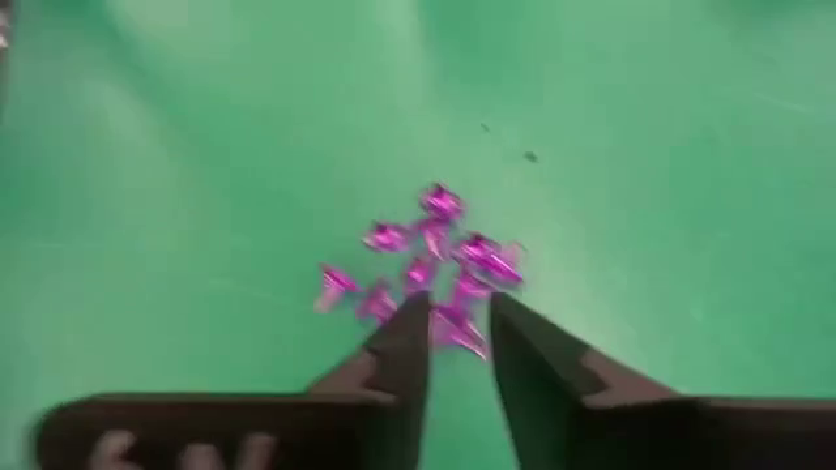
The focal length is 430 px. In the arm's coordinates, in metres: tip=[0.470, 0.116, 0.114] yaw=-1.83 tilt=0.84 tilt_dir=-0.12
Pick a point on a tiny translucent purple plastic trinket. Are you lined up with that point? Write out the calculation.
Tiny translucent purple plastic trinket: at (337, 282)
Going straight down, the gripper lands at: (475, 370)
Offset right in the picture ≈ -0.064 m
Offset up in the picture ≈ 0.042 m
Picture right, in the arm's axes = (cos(yaw), sin(yaw)) = (cos(-1.83), sin(-1.83)) = (-0.256, -0.967)
Picture up, in the arm's axes = (-sin(yaw), cos(yaw)) = (0.967, -0.256)
Move = offset right × picture right + offset up × picture up = -0.064 × (-0.256, -0.967) + 0.042 × (0.967, -0.256) = (0.057, 0.051) m
Target = tip + move = (0.470, 0.116) + (0.057, 0.051) = (0.527, 0.167) m
Length of the move = √(0.057² + 0.051²) = 0.076 m
Lined up (within 0.02 m)? 0.076 ≥ 0.02, so no
